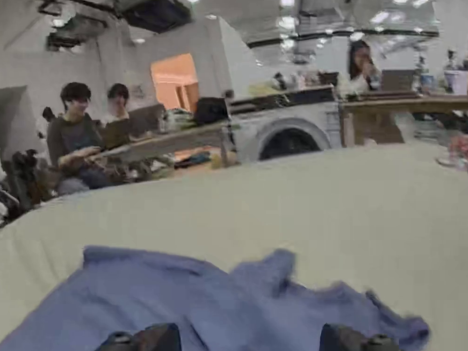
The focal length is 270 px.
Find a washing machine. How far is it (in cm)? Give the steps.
Pixel: (291, 121)
Edges: (230, 133), (339, 115)
Size in the image = sqrt((339 - 230)**2 + (133 - 115)**2) = 110 px
Real size ~ 60.8 cm
Depth = focal length * real size / size in the image = 270 * 60.8 / 110 = 149.2 cm
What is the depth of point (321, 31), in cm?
671.5
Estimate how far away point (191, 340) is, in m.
0.273
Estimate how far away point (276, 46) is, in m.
7.018
